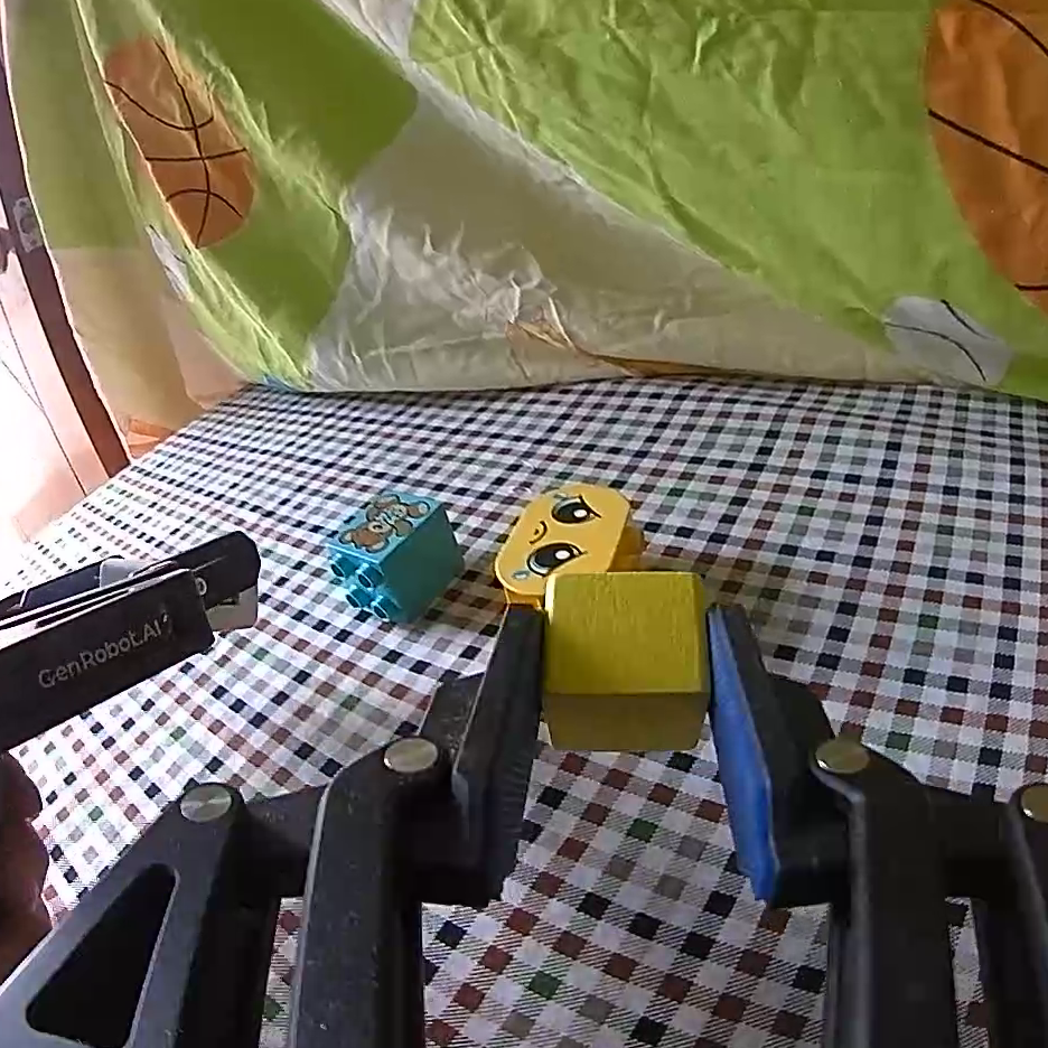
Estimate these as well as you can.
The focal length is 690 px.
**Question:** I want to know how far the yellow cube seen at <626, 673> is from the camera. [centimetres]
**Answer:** 10.9cm

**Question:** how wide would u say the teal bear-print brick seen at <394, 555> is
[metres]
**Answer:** 0.047m

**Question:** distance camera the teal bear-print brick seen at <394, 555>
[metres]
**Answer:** 0.238m

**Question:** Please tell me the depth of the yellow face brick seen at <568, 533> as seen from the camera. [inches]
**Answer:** 8.9in

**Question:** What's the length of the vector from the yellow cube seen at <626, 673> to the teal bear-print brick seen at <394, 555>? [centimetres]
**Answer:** 15.2cm

